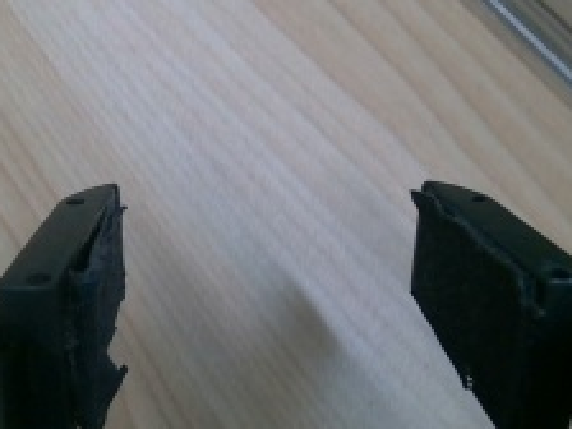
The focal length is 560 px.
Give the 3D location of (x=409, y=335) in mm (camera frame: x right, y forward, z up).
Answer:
(28, 133, -28)

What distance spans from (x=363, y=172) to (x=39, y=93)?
0.083 meters

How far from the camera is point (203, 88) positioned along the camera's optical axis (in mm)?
140

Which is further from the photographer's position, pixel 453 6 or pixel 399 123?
pixel 453 6

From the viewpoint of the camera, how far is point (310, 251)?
0.133 metres

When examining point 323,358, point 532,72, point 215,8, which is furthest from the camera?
point 532,72

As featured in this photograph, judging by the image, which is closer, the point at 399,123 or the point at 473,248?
the point at 473,248

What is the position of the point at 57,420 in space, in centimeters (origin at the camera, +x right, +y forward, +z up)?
(-2.9, 6.8, -2.6)

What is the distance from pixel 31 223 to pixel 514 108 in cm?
13.5

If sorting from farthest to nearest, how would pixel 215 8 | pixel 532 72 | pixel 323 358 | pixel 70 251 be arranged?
pixel 532 72 > pixel 215 8 > pixel 323 358 > pixel 70 251

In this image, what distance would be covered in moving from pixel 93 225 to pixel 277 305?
0.188 feet

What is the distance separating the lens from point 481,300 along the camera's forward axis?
82 mm

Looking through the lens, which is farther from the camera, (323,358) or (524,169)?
(524,169)

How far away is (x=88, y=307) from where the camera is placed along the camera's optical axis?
2.78 inches

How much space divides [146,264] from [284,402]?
0.041 metres

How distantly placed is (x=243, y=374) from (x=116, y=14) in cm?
9.6

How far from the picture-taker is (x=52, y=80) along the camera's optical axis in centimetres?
12.8

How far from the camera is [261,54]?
0.148 m

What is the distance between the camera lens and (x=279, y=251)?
13.1 centimetres

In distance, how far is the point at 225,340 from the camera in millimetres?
120

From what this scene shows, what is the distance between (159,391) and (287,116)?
74 mm

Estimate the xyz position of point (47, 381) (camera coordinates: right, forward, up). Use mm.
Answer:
(-29, 67, -21)

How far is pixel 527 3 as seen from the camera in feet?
0.598
